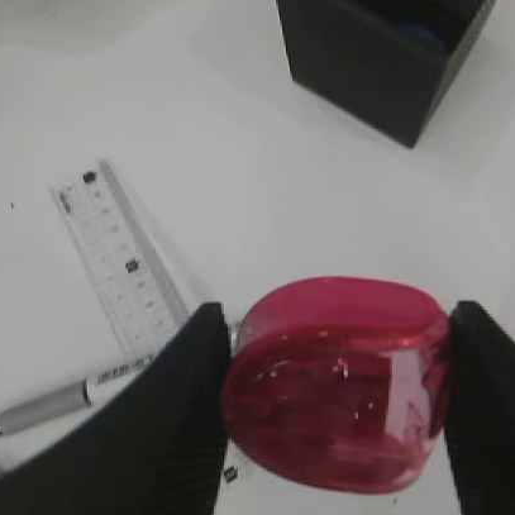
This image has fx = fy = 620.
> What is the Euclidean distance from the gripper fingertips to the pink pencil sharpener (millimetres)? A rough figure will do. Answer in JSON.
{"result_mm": 21}
